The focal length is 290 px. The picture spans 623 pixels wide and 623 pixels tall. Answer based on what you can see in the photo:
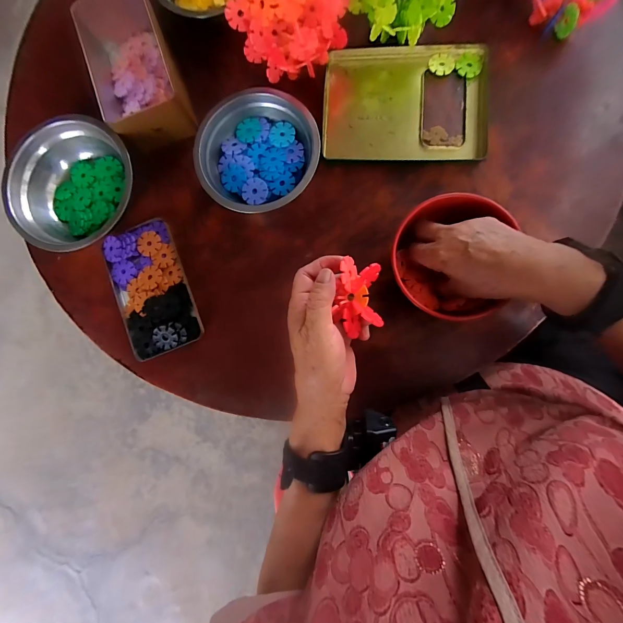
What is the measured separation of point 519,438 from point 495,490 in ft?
0.22

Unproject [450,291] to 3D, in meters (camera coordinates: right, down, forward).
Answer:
(0.142, -0.020, 0.297)

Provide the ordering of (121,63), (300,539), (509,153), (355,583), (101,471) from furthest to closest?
(101,471)
(121,63)
(509,153)
(300,539)
(355,583)

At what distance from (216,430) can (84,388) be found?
0.45 meters

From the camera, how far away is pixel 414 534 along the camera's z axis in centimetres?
19.0

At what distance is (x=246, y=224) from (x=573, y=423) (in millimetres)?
375

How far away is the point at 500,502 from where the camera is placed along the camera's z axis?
17.9 centimetres

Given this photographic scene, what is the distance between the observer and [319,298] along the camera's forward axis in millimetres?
237

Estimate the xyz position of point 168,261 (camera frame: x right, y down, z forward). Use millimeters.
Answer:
(-184, -65, 374)

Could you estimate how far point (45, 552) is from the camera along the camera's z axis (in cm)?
88.9

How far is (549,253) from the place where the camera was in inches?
9.16

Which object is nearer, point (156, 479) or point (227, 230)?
point (227, 230)

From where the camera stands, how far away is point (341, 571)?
0.18m

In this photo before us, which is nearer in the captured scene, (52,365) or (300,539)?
(300,539)

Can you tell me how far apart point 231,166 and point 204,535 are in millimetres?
1023

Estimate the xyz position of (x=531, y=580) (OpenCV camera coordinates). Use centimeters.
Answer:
(10.3, 12.6, 13.6)

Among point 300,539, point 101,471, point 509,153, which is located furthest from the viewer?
point 101,471

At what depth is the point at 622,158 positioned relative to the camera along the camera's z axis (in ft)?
1.11

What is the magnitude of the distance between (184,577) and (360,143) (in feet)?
3.96

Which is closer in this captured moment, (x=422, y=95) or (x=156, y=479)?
(x=422, y=95)

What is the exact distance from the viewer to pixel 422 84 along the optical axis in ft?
1.18

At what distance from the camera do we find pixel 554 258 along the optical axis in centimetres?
23.0

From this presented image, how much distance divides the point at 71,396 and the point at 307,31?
44.69 inches
